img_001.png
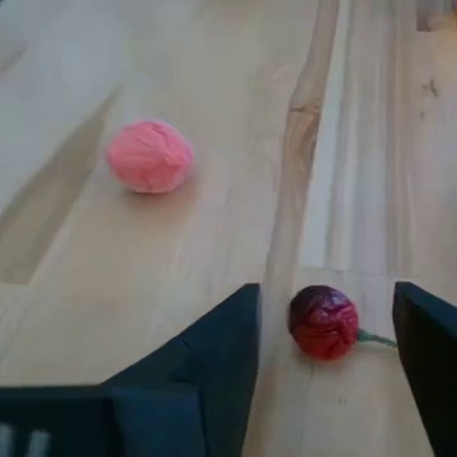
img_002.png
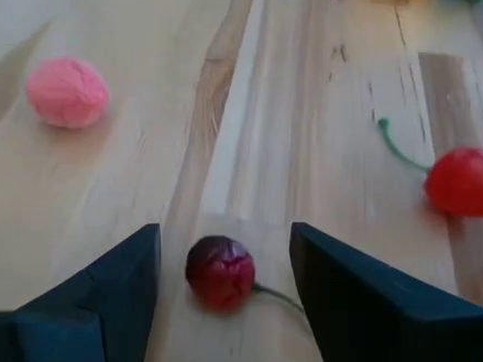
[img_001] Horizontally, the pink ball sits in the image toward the left.
